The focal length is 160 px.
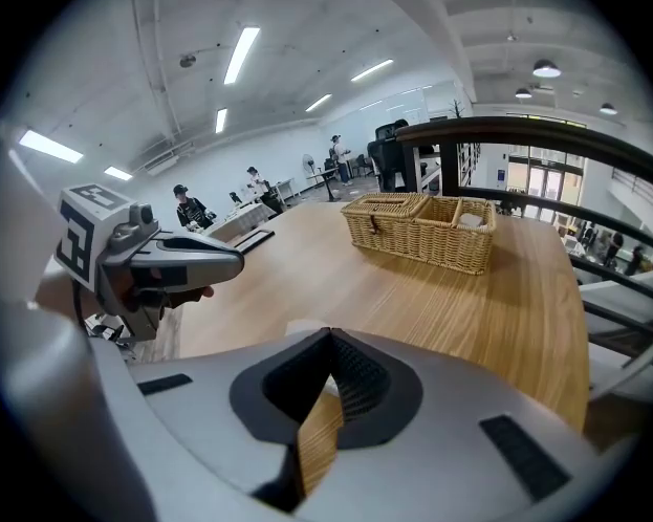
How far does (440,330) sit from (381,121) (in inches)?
228.19

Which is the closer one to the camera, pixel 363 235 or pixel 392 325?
pixel 392 325

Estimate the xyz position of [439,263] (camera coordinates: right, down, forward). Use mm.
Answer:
(210, 6, 255)

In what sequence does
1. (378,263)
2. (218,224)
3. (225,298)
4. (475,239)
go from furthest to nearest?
(218,224) > (225,298) > (378,263) > (475,239)

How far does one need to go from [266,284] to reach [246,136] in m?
6.070

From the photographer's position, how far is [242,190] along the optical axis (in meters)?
4.600

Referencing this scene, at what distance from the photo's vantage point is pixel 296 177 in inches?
214.81

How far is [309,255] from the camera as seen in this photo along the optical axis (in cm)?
44.5

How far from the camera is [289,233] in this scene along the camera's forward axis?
2.104 ft

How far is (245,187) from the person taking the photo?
462.4cm

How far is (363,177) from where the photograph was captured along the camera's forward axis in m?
4.938

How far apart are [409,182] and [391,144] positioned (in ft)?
3.679

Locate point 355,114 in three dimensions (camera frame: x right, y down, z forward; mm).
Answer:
(940, -4861, 4024)

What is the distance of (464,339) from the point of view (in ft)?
0.504

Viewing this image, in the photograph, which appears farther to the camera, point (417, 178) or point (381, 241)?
point (417, 178)

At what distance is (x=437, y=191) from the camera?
7.702ft

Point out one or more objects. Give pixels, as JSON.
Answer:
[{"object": "container", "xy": [301, 329]}]

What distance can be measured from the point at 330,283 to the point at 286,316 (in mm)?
109
